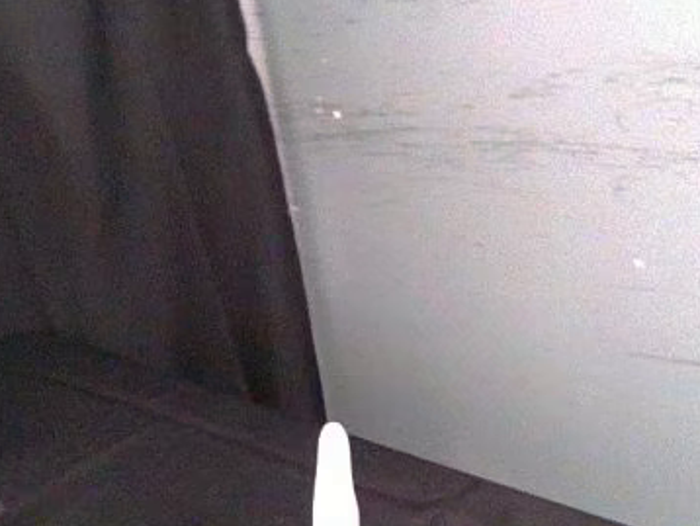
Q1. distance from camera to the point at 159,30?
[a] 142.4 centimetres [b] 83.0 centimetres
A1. b

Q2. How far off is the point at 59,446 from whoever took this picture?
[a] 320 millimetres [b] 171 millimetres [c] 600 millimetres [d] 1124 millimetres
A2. c

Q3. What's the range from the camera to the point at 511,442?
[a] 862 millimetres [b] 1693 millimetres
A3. a

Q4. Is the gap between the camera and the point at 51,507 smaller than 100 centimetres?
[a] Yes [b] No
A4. a

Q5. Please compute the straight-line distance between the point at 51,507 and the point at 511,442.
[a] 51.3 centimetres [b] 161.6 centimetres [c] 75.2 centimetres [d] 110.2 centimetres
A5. a

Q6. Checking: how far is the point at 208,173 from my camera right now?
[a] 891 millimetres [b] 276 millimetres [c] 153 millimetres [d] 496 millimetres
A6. a

